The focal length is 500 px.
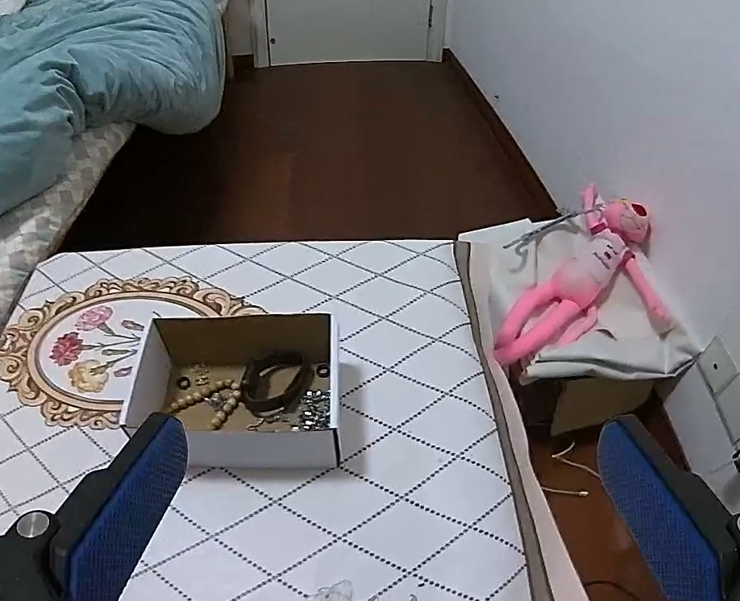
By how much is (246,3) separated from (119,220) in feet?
4.24

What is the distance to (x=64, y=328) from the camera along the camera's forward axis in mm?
516

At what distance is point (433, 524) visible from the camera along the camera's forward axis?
380 mm

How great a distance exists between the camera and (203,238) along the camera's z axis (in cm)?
132.8

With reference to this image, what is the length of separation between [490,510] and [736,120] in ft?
2.16

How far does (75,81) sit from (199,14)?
84.0 cm

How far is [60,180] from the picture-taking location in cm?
73.6

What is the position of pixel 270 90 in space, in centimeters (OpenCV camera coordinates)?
(-44.6, -91.9, 202.7)

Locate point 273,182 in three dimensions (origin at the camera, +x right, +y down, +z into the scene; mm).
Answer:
(-303, -366, 1507)

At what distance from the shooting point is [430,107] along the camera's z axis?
6.263 feet

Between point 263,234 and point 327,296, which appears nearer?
point 327,296

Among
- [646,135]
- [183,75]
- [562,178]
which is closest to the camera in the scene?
[646,135]

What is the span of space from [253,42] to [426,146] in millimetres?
1131

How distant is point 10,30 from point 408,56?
1841mm

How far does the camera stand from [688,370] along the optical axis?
765 mm

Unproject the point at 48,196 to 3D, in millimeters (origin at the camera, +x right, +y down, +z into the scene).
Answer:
(-540, -167, 695)

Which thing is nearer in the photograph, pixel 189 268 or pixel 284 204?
pixel 189 268

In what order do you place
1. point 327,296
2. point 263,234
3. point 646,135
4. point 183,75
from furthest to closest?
point 263,234 > point 183,75 > point 646,135 > point 327,296

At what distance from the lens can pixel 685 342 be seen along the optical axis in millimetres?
757

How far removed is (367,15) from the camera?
81.92 inches

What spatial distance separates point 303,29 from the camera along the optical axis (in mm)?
2107

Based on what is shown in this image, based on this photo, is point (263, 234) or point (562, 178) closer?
point (562, 178)

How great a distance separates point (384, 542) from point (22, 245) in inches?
25.27
